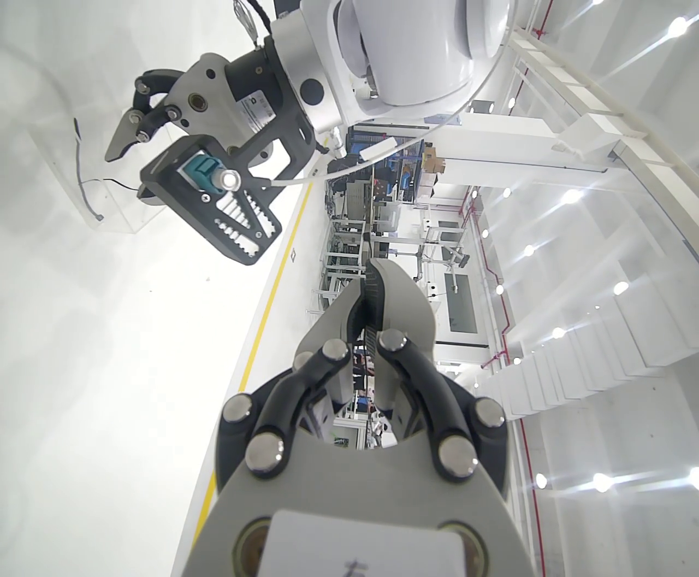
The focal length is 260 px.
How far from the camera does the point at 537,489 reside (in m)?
4.682

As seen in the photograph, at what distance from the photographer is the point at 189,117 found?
17.4cm

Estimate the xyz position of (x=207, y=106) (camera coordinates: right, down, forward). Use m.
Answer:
(-0.104, -0.119, 0.171)

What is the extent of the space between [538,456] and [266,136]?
6.749 meters

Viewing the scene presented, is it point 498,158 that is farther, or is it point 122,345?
point 498,158

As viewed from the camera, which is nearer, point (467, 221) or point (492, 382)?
point (492, 382)

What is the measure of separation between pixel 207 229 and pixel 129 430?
30.3cm

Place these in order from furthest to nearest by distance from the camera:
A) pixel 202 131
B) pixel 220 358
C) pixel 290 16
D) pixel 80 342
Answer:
1. pixel 220 358
2. pixel 80 342
3. pixel 202 131
4. pixel 290 16

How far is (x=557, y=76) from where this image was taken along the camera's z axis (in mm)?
4309

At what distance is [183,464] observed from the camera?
1.184ft

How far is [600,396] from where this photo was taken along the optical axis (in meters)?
3.696

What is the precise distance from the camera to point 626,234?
10.590ft

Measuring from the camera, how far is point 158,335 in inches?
12.24

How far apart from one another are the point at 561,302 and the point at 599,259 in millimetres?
934

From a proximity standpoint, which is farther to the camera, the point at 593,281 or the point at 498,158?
the point at 498,158

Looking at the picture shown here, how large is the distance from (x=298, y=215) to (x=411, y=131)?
368.1cm

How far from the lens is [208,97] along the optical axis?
16.8cm

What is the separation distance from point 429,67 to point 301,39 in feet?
0.277

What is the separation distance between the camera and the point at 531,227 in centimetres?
541.5

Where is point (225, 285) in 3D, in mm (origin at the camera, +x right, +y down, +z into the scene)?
(-232, 13, 453)

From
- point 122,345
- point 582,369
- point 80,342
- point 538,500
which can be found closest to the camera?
point 80,342

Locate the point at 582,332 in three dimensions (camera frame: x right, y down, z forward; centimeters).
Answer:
(329.1, 79.6, 374.1)

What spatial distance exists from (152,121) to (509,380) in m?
6.462
